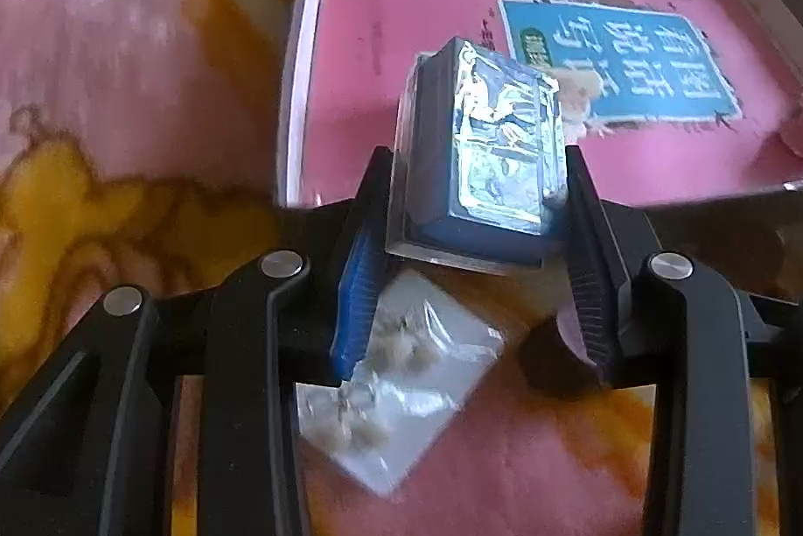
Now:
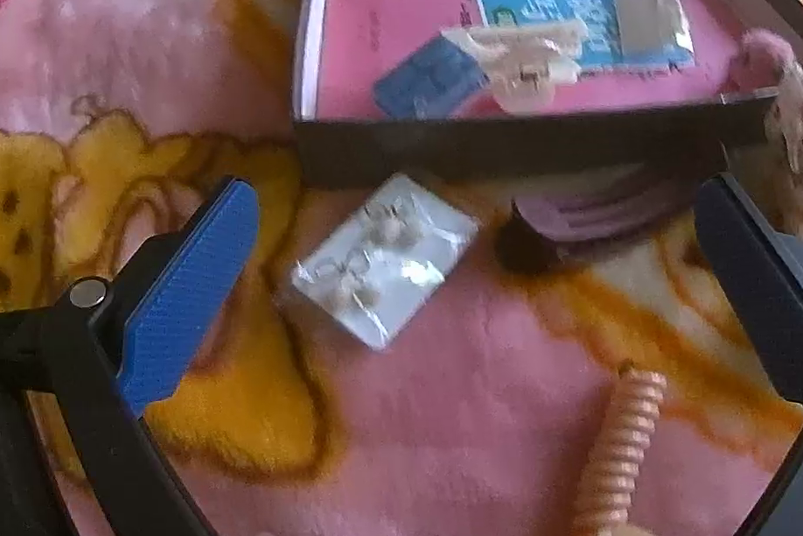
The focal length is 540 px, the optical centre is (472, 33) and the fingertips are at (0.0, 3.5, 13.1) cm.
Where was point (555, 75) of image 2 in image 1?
[592, 125]
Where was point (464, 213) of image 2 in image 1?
[484, 322]
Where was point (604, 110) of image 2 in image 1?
[662, 200]
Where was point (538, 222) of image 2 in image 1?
[577, 344]
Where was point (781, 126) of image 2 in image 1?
out of view
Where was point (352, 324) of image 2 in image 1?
[352, 465]
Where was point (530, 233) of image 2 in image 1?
[568, 358]
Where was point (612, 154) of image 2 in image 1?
[657, 239]
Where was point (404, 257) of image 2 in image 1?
[416, 387]
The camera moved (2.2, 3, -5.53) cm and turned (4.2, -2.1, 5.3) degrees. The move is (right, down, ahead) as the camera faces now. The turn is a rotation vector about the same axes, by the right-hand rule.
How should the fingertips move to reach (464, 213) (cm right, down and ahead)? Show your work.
Match in image 1: (484, 322)
Lens distortion: too large to triangulate
Depth by eye ≈ 20.2 cm
Right of the camera ≈ -0.3 cm
Down from the camera ≈ 7.0 cm
From the fingertips = (right, down, depth) - fingertips = (-0.3, 7.0, 20.2) - (0.0, 3.5, 13.1) = (-0.3, 3.5, 7.1) cm
Between the fingers? no
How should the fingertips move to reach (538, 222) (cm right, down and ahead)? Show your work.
Match in image 1: (577, 344)
Lens distortion: too large to triangulate
Depth by eye ≈ 18.3 cm
Right of the camera ≈ 2.4 cm
Down from the camera ≈ 6.7 cm
From the fingertips = (right, down, depth) - fingertips = (2.4, 6.7, 18.3) - (0.0, 3.5, 13.1) = (2.4, 3.2, 5.2) cm
Between the fingers? no
